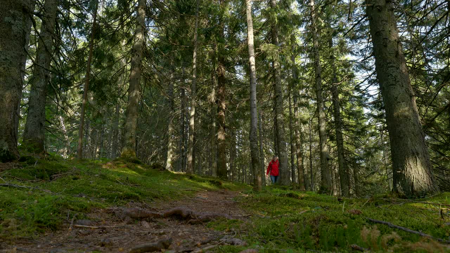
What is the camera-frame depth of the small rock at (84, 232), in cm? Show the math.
Edges: (77, 231), (91, 231)
Actual size parallel to the image plane: about 18.4 cm
Size in the image = 91 - 77 = 14 px
Focal length: about 220 px
Distance = focal length * actual size / size in the image = 220 * 18.4 / 14 = 289.1 cm
